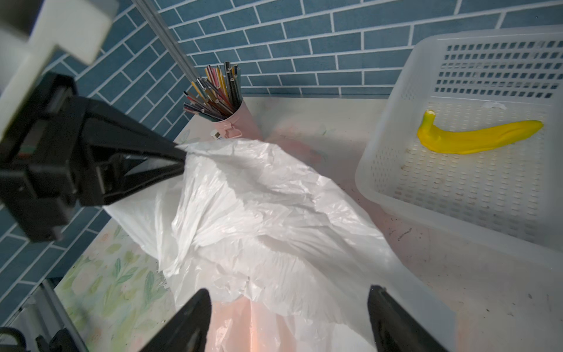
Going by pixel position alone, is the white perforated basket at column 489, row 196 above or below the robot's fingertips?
Above.
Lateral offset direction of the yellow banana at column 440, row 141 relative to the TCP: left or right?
Right.
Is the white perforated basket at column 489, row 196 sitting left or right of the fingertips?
Right.
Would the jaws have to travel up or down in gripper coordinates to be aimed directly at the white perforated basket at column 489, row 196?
Down.
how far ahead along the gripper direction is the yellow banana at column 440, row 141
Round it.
About 26cm.
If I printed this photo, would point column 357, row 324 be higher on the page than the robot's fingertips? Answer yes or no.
No.
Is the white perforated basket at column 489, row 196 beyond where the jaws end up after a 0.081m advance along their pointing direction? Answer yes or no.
Yes.
